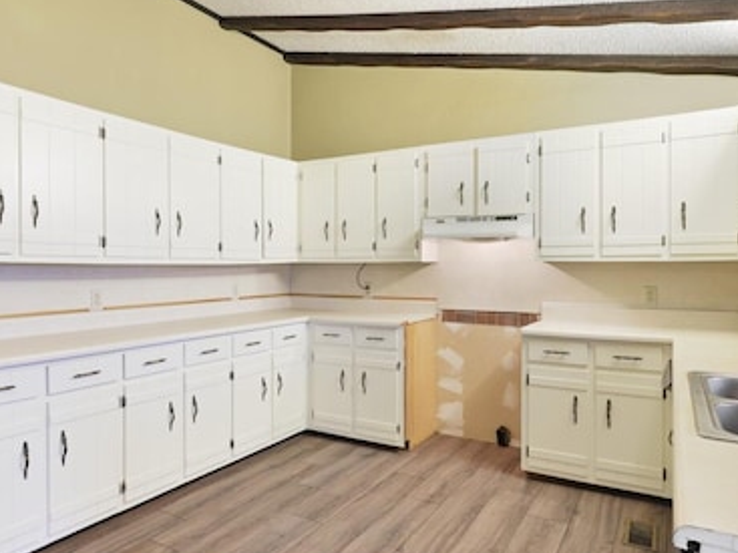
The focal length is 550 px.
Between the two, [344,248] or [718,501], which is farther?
[344,248]

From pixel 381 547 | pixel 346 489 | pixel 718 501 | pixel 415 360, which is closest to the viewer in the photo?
pixel 718 501

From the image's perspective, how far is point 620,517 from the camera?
3.02 metres

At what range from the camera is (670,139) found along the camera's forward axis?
3.40 metres

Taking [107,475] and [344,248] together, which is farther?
[344,248]

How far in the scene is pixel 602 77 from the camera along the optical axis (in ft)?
12.7

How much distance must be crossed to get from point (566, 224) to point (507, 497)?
68.3 inches

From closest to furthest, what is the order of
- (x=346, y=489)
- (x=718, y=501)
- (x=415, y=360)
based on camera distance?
(x=718, y=501), (x=346, y=489), (x=415, y=360)

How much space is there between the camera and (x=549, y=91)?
13.2 ft

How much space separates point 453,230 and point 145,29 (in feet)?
8.30

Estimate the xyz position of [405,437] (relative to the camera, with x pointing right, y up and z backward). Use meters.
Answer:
(0.25, -1.14, -3.98)

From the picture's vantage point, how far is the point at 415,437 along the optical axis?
13.4 ft

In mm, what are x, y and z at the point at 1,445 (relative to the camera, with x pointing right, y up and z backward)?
(-1583, -725, -2287)

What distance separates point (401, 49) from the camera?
443cm

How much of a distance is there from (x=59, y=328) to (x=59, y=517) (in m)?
1.08

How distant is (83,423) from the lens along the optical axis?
2629mm

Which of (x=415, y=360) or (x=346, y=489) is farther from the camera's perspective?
(x=415, y=360)

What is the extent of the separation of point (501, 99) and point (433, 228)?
3.72ft

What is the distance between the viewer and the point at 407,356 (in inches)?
158

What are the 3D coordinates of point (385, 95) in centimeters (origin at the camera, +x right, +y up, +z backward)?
(12, 153, -469)

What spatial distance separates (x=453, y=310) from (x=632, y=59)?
2094 mm

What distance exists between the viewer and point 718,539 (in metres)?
0.94

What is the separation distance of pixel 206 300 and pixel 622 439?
295 centimetres
